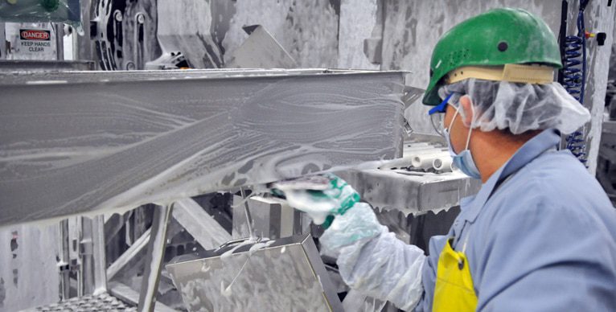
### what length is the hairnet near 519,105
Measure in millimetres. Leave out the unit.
298

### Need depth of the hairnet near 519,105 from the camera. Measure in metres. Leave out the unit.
1.723

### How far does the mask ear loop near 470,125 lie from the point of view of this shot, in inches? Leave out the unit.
70.6

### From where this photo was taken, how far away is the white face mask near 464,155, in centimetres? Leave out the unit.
182.8

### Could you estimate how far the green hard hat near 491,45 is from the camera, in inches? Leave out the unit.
68.6

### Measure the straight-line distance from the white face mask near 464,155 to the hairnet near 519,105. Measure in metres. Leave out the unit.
0.167

